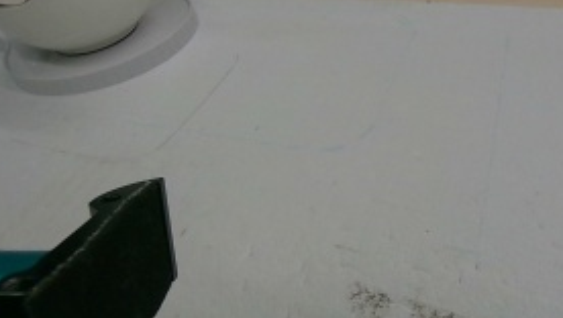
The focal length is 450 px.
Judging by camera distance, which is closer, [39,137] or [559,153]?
[559,153]

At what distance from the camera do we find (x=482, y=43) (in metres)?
0.317

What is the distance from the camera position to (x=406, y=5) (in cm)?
38.1

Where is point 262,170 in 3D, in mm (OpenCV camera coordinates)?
(-11, 7, 268)

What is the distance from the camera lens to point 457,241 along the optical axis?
20.3cm

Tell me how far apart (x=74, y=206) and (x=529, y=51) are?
0.317m

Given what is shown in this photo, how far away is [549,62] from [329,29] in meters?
0.173

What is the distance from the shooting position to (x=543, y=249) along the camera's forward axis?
190mm

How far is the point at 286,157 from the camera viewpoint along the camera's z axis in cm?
27.1

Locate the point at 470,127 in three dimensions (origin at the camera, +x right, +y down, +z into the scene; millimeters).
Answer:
(114, -19, 258)

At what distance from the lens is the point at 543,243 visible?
0.192 meters

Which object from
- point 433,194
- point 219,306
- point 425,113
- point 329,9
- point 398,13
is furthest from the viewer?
point 329,9

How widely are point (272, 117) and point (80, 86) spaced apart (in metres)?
0.171

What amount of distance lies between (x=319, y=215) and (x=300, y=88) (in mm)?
118

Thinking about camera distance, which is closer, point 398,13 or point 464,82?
point 464,82

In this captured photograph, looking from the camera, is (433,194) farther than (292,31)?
No

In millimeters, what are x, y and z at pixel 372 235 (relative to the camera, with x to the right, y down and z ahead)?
(46, 38, 217)

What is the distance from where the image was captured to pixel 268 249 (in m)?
0.224

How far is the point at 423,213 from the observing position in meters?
0.220

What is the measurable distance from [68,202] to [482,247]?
0.778 feet

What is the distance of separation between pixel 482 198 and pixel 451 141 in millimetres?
46

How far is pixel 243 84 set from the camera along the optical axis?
340 mm

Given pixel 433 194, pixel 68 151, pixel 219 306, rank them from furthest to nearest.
pixel 68 151 → pixel 433 194 → pixel 219 306
